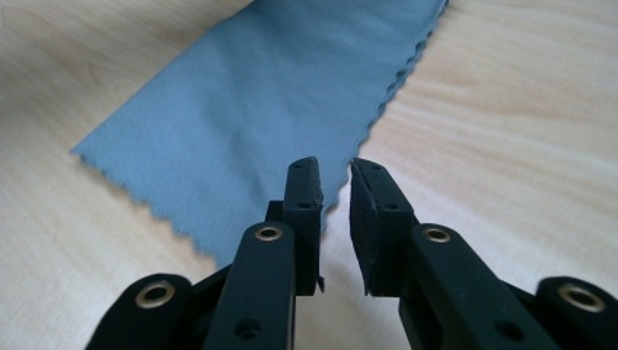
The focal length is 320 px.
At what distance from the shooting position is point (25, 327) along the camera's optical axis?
117 mm

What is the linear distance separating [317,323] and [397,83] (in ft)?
0.443

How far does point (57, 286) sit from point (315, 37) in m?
0.189

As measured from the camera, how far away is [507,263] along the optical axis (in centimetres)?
12.3

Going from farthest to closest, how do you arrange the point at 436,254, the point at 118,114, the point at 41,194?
the point at 118,114
the point at 41,194
the point at 436,254

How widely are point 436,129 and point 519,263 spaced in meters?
0.072

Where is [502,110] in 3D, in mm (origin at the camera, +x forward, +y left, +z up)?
(168, -103, 35)

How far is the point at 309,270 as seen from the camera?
0.254ft

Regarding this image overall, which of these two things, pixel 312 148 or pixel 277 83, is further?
pixel 277 83

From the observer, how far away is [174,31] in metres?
0.223

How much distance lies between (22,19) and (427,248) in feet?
1.065

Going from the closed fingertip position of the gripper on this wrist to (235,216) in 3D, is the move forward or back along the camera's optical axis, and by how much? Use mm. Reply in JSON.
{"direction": "forward", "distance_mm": 27}

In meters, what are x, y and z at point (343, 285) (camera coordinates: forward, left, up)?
(0.121, -0.013, -0.042)

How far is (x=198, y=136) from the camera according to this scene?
0.544ft

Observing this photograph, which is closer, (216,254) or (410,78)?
(216,254)

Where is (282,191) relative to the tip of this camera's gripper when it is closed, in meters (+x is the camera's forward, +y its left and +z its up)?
(0.033, 0.021, -0.001)

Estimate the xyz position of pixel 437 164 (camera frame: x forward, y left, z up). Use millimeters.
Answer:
(150, -62, 5)

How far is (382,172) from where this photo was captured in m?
0.088

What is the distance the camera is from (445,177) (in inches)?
5.75

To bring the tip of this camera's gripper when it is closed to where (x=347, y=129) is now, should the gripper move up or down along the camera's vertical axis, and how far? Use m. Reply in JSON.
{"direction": "up", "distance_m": 0.030}

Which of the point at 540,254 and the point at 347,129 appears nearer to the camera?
the point at 540,254

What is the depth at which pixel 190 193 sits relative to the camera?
14.7 centimetres

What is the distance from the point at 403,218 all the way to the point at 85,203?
0.476ft

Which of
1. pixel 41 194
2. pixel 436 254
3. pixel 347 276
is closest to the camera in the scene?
pixel 436 254

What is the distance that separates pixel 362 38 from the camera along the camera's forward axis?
0.679 ft

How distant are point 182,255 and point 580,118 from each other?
0.673 ft

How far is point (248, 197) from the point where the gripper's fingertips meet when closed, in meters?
0.048
